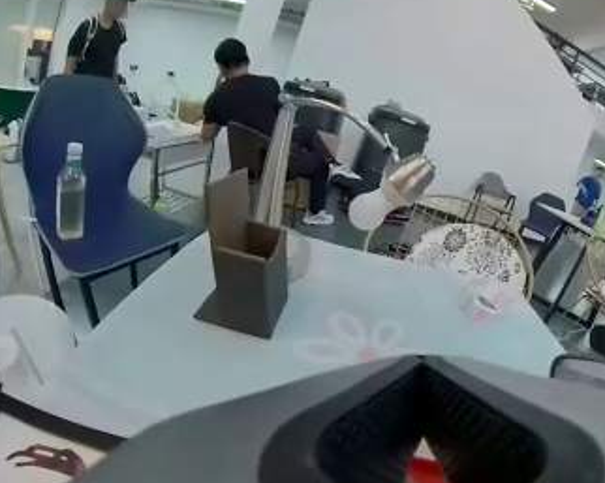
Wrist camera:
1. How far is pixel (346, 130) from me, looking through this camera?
Roughly 8.9 feet from the viewpoint.
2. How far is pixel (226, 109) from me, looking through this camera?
Roughly 5.1 feet from the viewpoint.
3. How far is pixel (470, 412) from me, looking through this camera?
Roughly 0.2 feet from the viewpoint.
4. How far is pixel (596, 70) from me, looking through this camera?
Roughly 8.3 feet from the viewpoint.
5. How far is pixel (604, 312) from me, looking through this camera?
Roughly 2.6 feet from the viewpoint.
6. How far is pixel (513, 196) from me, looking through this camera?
Roughly 8.6 feet from the viewpoint.
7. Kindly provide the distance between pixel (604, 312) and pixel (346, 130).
approx 8.6 feet
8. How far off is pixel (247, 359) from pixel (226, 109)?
Straight line: 5.1 feet.
